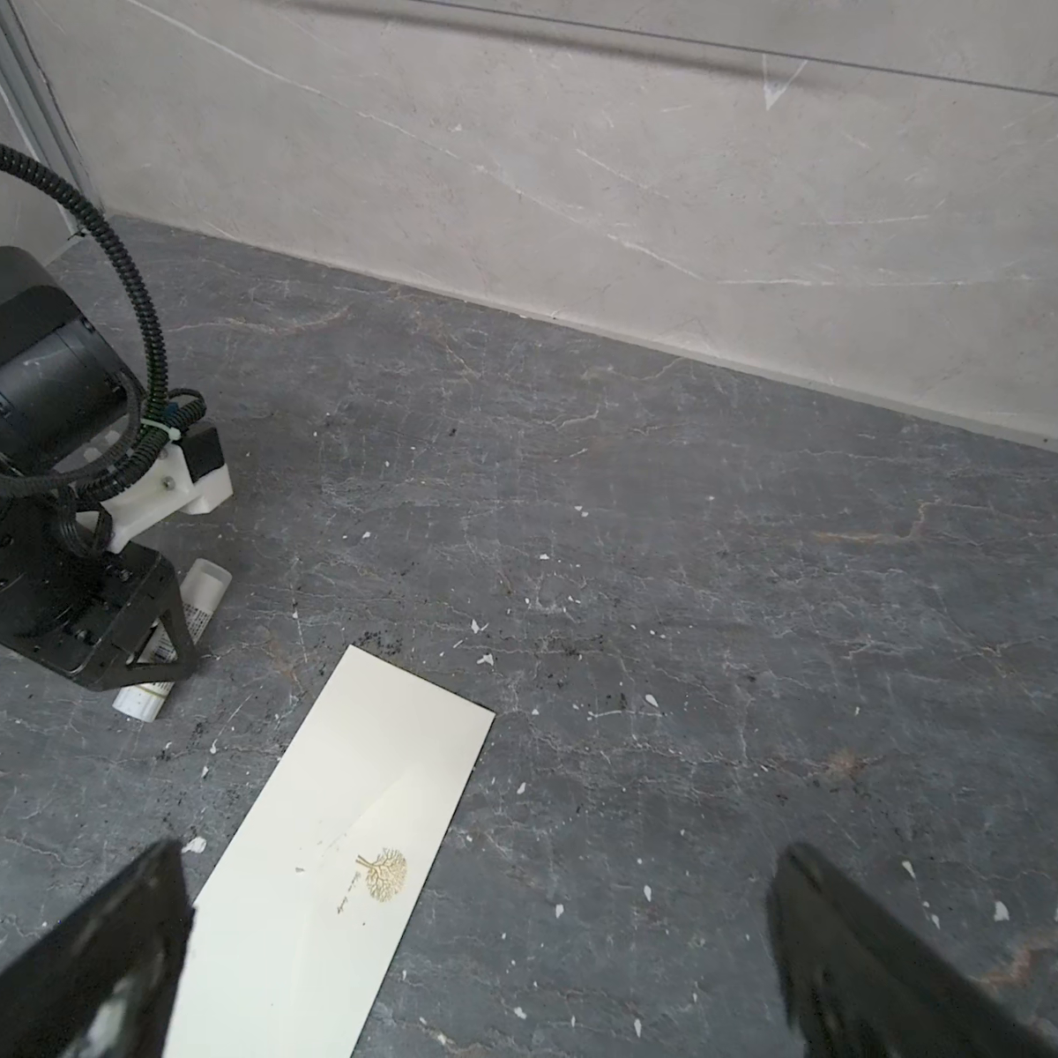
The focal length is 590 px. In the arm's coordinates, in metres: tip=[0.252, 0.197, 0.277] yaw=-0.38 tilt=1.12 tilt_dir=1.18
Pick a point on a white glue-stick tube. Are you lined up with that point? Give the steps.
White glue-stick tube: pixel (206, 582)
Where the gripper would land if lowered vertically: (466, 966)
Gap right in the picture ≈ -0.184 m
Gap up in the picture ≈ 0.209 m
Picture right, in the arm's axes = (cos(yaw), sin(yaw)) = (cos(-0.38), sin(-0.38)) = (0.929, -0.371)
Picture up, in the arm's axes = (-sin(yaw), cos(yaw)) = (0.371, 0.929)
Move = gap right × picture right + gap up × picture up = -0.184 × (0.929, -0.371) + 0.209 × (0.371, 0.929) = (-0.093, 0.262) m
New position = tip + move = (0.252, 0.197) + (-0.093, 0.262) = (0.159, 0.459) m
Distance to move = √((-0.093)² + 0.262²) = 0.278 m
Lined up (within 0.02 m)? 0.278 ≥ 0.02, so no
